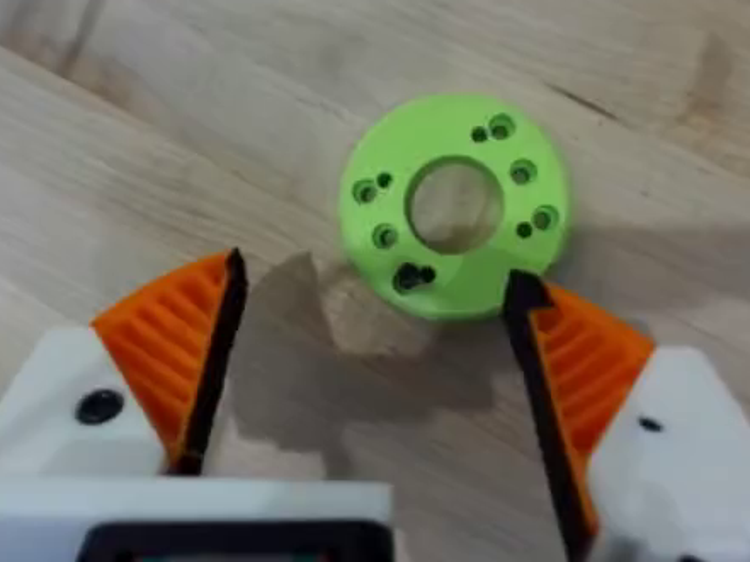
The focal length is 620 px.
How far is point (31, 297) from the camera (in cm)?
27.4
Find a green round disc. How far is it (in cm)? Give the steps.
Position in the image: (446, 128)
Endpoints: (340, 206), (568, 206)
Span in pixels = 568 − 340 = 228 px
Actual span ≈ 8.6 cm
Depth = focal length × actual span / span in pixels = 620 × 8.6 / 228 = 23.4 cm
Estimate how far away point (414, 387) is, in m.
0.252
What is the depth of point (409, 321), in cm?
25.4
